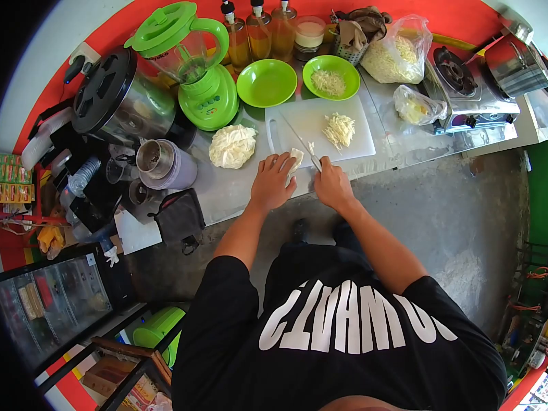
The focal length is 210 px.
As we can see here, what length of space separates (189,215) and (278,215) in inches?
32.30

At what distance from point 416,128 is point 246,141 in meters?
0.60

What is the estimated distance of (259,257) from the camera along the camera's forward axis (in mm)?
1335

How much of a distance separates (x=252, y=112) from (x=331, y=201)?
0.39 metres

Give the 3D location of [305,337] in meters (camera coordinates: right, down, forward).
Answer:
(0.033, 0.163, 0.221)

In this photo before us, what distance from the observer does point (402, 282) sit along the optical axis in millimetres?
314

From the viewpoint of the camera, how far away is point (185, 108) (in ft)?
1.72

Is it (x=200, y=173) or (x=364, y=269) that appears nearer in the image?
(x=364, y=269)

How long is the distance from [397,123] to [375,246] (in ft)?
1.54

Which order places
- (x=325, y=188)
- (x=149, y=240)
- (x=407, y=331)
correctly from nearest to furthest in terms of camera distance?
(x=407, y=331) → (x=325, y=188) → (x=149, y=240)

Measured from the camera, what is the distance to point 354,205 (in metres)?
0.42

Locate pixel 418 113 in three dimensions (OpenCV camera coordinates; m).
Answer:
(0.431, -0.292, 0.488)

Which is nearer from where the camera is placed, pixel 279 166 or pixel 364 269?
pixel 364 269

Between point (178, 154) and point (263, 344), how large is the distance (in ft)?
1.45

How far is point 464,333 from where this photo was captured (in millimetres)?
147

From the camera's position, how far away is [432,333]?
17.1 cm

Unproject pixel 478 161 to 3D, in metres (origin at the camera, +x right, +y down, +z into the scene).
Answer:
(1.767, -0.415, 1.159)

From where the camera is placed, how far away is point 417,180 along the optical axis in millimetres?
1275

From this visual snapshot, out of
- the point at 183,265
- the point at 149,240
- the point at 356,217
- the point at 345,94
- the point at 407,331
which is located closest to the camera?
the point at 407,331

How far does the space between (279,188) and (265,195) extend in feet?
0.13

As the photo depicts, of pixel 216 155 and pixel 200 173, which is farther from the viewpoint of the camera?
pixel 200 173

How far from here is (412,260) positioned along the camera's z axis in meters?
0.32

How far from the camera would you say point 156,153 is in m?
0.45
